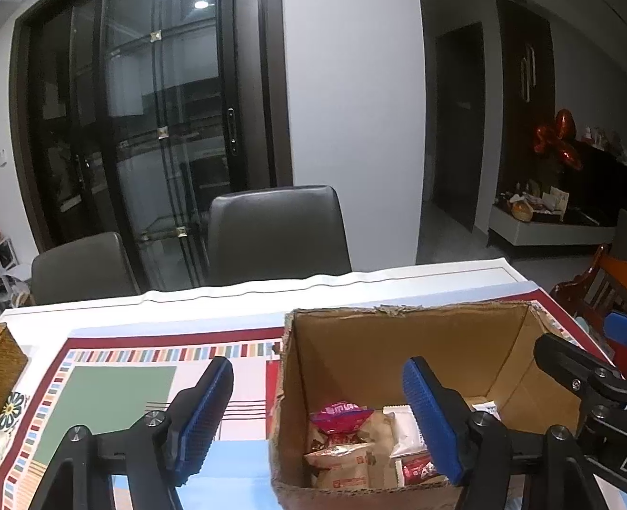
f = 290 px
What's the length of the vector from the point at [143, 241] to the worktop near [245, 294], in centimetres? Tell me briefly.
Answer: Best guess: 116.7 centimetres.
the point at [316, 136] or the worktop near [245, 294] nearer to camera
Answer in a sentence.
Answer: The closer one is the worktop near [245, 294].
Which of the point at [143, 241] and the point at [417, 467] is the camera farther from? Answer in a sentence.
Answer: The more distant is the point at [143, 241].
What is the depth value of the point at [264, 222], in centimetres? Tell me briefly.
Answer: 79.0 centimetres from the camera.
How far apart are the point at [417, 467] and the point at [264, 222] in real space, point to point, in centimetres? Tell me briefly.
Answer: About 68.8 centimetres apart.
